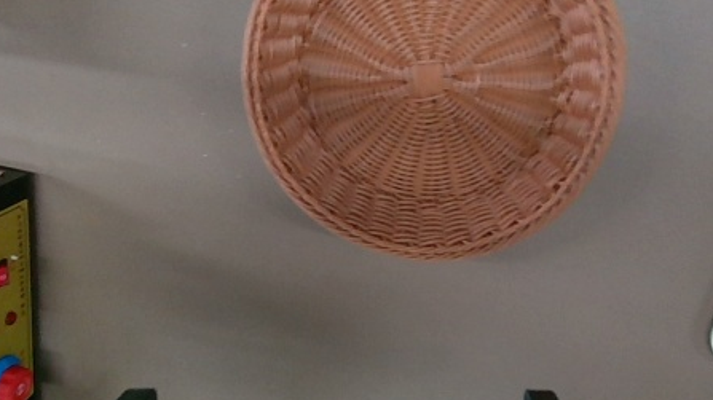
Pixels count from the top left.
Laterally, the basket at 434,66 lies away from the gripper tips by 2.0 inches to the right.
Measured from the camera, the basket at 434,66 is 20.1 inches away.
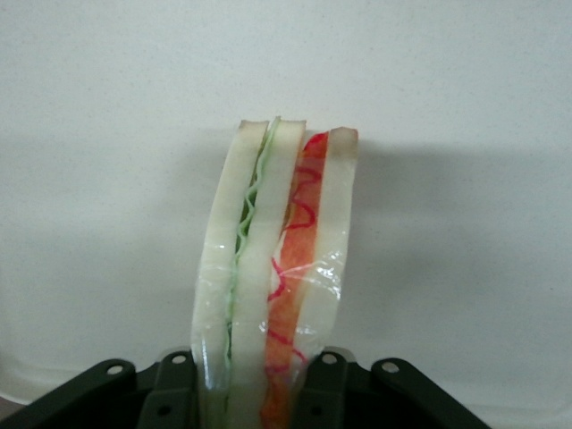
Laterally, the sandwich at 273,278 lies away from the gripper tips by 0.3 inches to the right.
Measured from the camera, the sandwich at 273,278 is 4.3 inches away.
